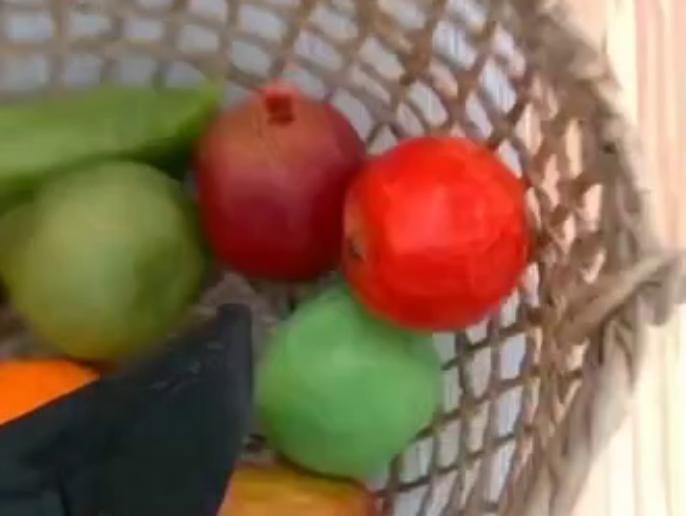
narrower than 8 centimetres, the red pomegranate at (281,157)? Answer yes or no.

yes

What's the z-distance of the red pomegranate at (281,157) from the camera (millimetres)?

263 millimetres

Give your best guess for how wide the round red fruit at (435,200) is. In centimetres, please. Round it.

7 centimetres

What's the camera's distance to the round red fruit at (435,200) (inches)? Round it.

10 inches

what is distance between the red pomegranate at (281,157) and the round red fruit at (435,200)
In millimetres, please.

65 millimetres

